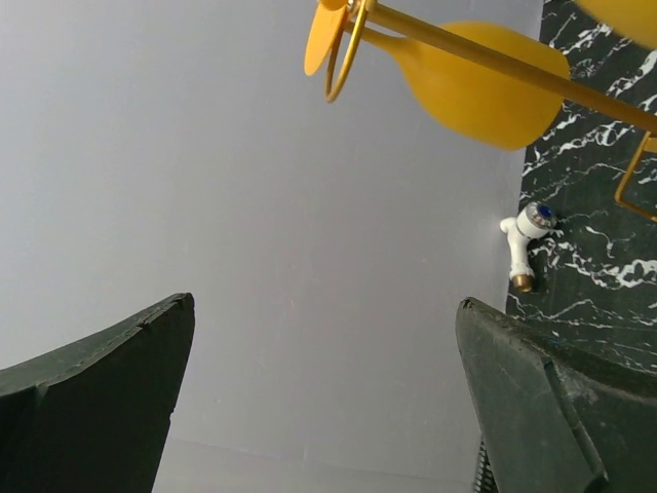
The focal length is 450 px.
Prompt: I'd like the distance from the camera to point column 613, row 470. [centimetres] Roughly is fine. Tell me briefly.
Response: Point column 613, row 470 is at a depth of 7 cm.

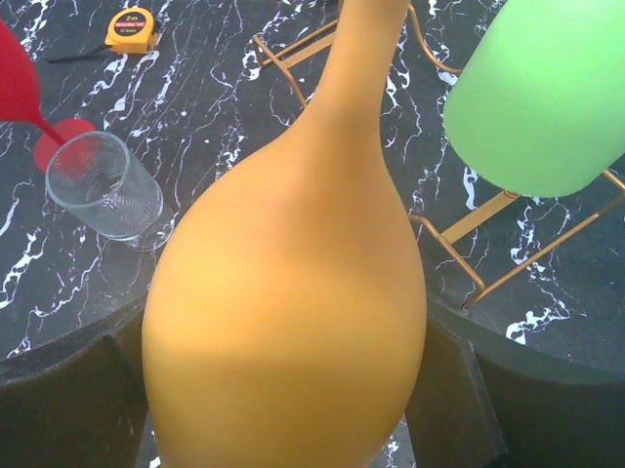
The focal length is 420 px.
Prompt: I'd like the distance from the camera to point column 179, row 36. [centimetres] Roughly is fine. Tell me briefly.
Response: Point column 179, row 36 is at a depth of 51 cm.

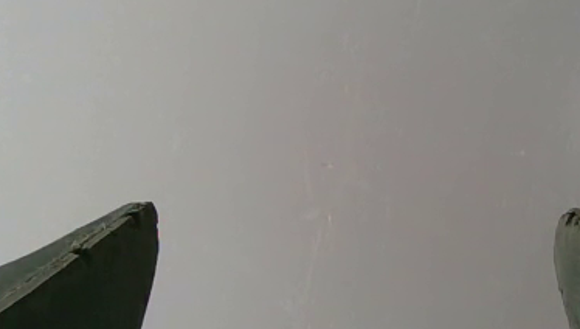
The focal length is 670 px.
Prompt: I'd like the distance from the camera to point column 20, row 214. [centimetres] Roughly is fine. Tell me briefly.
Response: Point column 20, row 214 is at a depth of 50 cm.

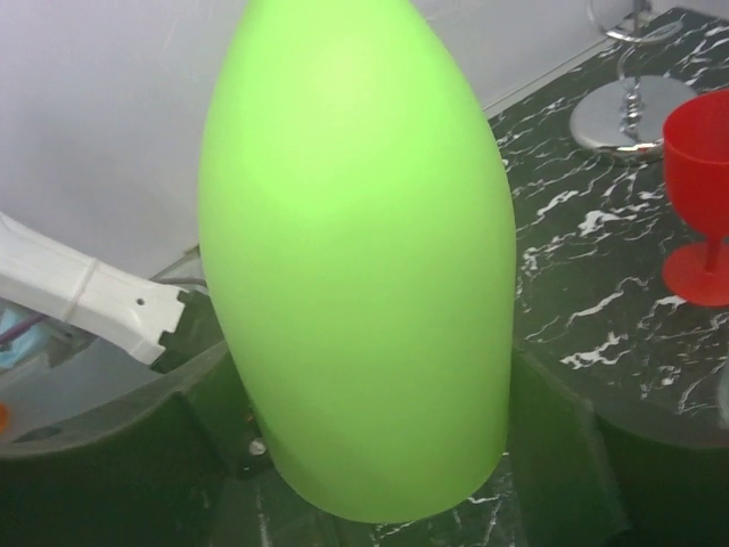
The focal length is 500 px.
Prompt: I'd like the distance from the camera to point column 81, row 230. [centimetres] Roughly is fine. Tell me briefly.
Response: Point column 81, row 230 is at a depth of 72 cm.

